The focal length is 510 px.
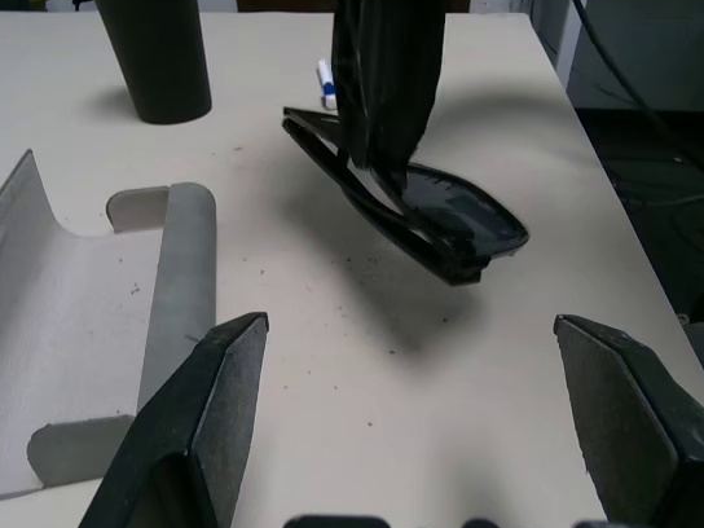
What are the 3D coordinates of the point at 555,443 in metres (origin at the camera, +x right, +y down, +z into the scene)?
(0.069, 0.060, 0.169)

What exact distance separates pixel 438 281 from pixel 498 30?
1.515 ft

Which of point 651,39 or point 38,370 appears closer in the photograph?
point 38,370

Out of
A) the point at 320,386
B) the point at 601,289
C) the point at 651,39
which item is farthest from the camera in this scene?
the point at 651,39

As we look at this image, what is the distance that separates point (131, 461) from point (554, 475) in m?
0.14

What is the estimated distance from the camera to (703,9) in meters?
1.60

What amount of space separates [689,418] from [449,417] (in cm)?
11.1

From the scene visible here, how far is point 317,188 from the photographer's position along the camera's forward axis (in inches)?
12.21

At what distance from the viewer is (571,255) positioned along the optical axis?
0.25 metres

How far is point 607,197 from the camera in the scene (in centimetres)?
28.8

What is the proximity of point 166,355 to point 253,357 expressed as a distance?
0.249ft

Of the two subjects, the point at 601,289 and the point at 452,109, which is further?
the point at 452,109

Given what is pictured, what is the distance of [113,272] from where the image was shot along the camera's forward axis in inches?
9.84

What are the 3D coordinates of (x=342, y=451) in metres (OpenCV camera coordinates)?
(-0.003, 0.063, 0.171)

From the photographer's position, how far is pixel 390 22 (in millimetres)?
174

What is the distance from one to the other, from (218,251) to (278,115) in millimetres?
179

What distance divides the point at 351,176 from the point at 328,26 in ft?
1.59

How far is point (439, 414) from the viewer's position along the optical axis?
0.591 ft

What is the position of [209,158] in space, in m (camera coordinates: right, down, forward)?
(-0.097, -0.072, 0.350)

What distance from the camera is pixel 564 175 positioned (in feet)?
1.01

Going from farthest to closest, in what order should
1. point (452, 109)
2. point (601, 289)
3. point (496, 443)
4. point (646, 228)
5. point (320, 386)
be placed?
point (646, 228) > point (452, 109) > point (601, 289) > point (320, 386) > point (496, 443)

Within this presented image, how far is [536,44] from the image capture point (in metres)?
0.53

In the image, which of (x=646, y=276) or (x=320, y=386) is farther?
(x=646, y=276)
